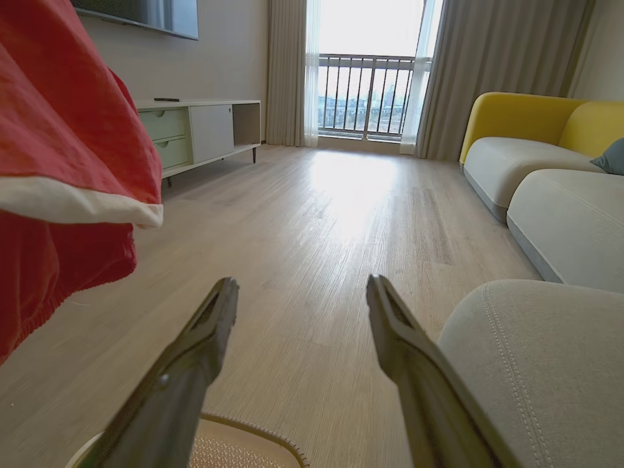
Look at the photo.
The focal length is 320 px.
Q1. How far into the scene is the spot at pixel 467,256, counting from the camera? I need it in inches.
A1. 52.3

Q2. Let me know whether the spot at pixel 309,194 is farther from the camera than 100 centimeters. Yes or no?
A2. Yes

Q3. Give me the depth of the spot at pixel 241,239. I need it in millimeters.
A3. 1356

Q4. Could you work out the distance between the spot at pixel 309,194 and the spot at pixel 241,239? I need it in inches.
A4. 28.9

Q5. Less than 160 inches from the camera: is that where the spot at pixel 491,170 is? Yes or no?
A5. Yes

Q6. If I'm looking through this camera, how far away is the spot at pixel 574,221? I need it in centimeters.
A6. 98.8

